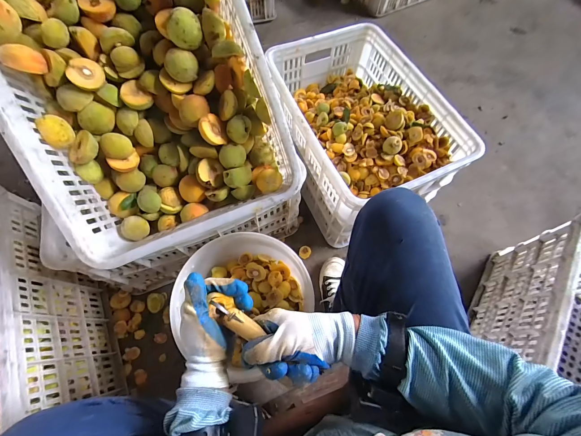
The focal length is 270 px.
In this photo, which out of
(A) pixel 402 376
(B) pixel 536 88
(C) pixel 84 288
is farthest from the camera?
(B) pixel 536 88

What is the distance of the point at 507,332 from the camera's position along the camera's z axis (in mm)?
562

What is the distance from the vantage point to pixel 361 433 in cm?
30.2

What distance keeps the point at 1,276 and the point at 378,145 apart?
2.665 ft

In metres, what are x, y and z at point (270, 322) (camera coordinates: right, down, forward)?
(-0.026, 0.131, 0.333)

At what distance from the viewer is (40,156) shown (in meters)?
0.384

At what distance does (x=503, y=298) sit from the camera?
0.644 meters

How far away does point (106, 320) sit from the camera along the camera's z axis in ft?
2.252

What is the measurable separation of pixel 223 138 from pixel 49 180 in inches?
10.20

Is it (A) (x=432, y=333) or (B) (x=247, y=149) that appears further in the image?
(B) (x=247, y=149)

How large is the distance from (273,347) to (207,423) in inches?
4.12

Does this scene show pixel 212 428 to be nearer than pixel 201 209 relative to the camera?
Yes

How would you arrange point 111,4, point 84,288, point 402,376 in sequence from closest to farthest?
point 402,376 → point 111,4 → point 84,288

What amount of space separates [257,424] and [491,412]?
0.238 metres

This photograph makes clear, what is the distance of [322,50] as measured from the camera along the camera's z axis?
0.777 metres

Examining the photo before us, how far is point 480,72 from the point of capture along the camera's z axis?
1.087 m

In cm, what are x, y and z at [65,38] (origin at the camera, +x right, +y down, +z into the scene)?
(-34.6, -27.6, 40.8)

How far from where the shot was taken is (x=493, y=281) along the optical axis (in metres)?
0.728

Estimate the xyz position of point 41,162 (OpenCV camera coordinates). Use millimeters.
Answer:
(-357, -80, 382)

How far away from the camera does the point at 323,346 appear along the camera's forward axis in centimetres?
31.2

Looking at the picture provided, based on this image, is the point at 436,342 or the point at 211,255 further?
the point at 211,255

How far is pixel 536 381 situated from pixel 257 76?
495mm

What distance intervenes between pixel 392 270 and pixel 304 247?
441mm
